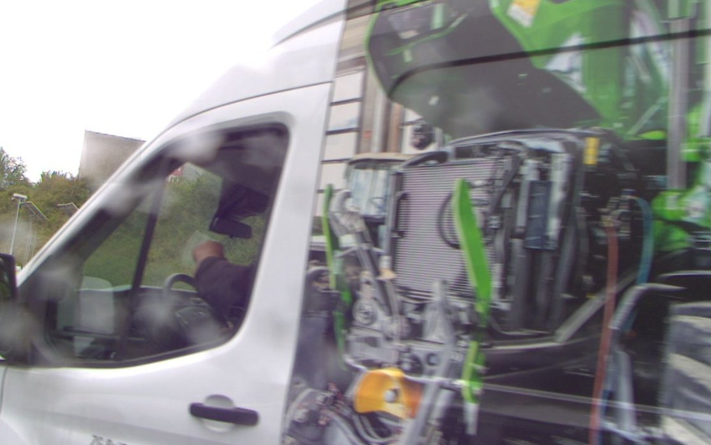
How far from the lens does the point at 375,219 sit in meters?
1.65

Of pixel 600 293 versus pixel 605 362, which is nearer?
pixel 600 293

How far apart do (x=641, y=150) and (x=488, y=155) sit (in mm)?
387

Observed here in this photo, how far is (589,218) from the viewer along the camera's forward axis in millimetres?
1272

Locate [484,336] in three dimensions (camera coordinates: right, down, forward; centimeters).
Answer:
(26, 22, 131)

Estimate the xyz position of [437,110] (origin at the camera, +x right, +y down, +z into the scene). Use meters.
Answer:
(0.20, -0.26, 1.65)

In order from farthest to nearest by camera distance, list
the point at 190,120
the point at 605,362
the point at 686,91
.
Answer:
the point at 190,120 > the point at 605,362 > the point at 686,91

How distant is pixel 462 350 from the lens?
1.52m

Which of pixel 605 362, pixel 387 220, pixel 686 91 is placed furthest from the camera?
pixel 387 220

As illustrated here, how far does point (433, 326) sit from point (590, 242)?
392 mm

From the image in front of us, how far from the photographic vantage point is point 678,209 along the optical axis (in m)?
1.26

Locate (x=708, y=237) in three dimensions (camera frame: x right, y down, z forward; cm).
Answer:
(60, 3, 120)

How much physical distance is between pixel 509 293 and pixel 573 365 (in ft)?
0.60

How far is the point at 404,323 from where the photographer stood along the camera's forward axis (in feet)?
5.09

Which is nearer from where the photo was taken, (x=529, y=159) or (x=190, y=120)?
(x=529, y=159)

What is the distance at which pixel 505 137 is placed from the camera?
152 centimetres

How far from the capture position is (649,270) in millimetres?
1304

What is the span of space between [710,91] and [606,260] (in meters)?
0.33

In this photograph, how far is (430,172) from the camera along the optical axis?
1.47m

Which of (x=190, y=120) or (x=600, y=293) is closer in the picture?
(x=600, y=293)

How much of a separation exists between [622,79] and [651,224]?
0.40 metres

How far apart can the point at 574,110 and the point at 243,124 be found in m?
0.91

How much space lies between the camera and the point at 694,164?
47.0 inches
